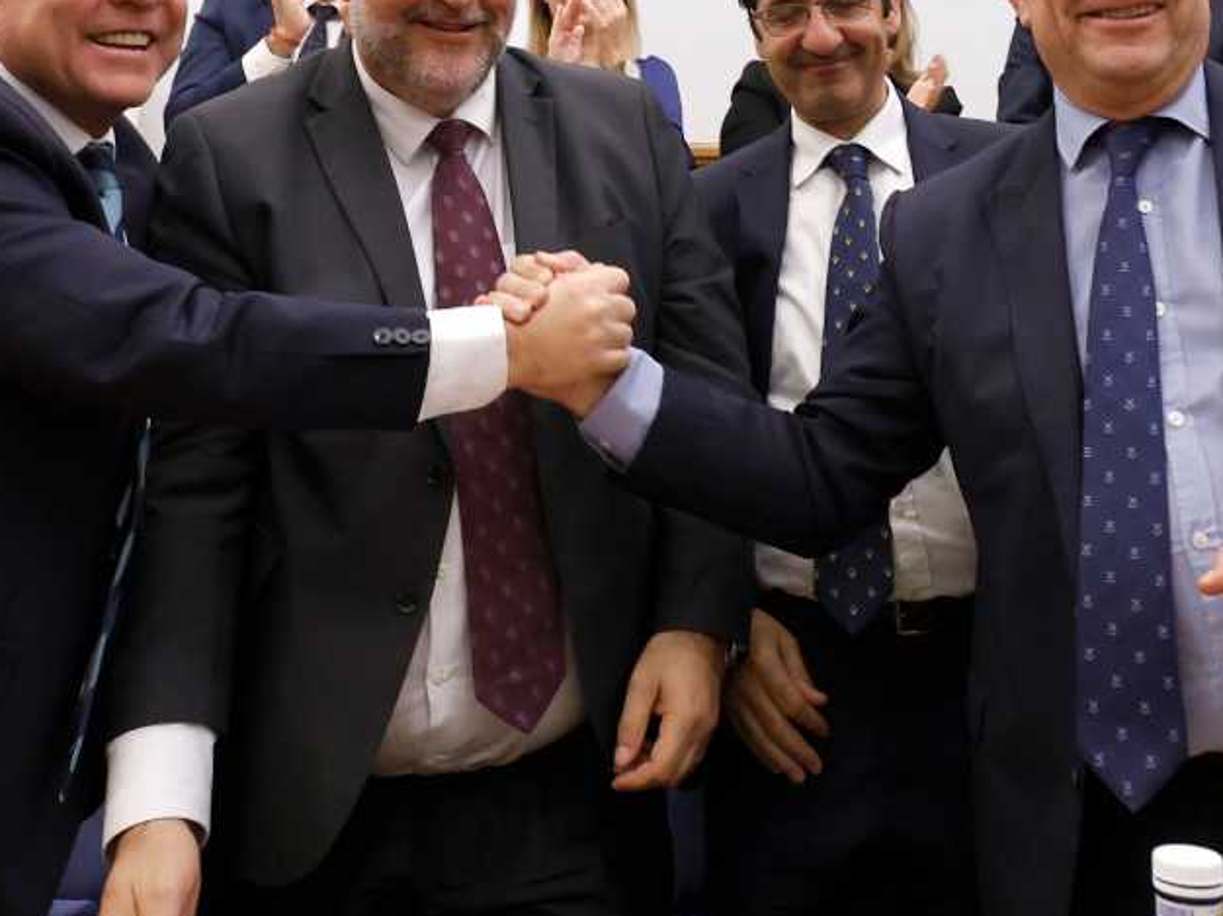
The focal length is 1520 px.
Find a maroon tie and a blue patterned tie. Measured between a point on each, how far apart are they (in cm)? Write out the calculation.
Maroon tie: pixel (491, 467), depth ≈ 122.1 cm
Blue patterned tie: pixel (1128, 506), depth ≈ 109.8 cm
Gap across the image ≈ 48.7 cm
Depth gap = 122.1 − 109.8 = 12.3 cm
Total distance = √(gap across the image² + depth gap²) = √(48.7² + 12.3²) = 50.2 cm
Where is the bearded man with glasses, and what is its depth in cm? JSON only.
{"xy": [428, 561], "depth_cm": 115.4}
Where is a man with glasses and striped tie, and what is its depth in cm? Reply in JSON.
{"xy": [1216, 499], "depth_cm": 109.6}
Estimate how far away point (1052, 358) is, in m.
1.145
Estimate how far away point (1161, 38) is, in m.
1.204
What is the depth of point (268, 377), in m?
1.053
